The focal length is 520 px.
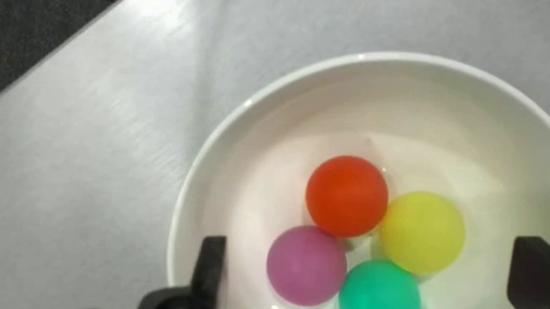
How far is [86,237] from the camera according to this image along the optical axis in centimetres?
29.9

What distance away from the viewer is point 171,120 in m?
0.288

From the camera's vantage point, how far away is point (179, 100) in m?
0.286

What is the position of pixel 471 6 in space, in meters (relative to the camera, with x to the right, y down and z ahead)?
(0.098, -0.074, 0.270)

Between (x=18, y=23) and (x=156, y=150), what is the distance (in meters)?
0.936

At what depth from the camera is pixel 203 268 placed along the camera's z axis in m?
0.132

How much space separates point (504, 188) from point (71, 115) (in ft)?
0.743

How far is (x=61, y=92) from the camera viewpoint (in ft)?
0.957

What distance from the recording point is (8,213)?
30.1 centimetres

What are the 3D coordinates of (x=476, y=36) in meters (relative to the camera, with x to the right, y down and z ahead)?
(0.102, -0.059, 0.271)

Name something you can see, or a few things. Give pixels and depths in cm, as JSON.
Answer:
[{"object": "green ball", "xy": [380, 300], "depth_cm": 23.4}, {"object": "red ball", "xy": [346, 197], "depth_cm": 23.9}, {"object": "yellow ball", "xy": [422, 232], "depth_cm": 23.9}, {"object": "pink-purple ball", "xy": [307, 266], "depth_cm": 24.2}]

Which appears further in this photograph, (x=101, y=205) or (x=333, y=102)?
(x=101, y=205)

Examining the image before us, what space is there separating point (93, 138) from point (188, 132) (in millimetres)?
55

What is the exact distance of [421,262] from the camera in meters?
0.238

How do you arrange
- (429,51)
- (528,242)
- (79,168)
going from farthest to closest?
(79,168) > (429,51) > (528,242)

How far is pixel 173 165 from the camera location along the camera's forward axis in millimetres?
290

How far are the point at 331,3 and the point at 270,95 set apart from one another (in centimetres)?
8.6

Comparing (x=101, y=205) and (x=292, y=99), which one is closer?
(x=292, y=99)
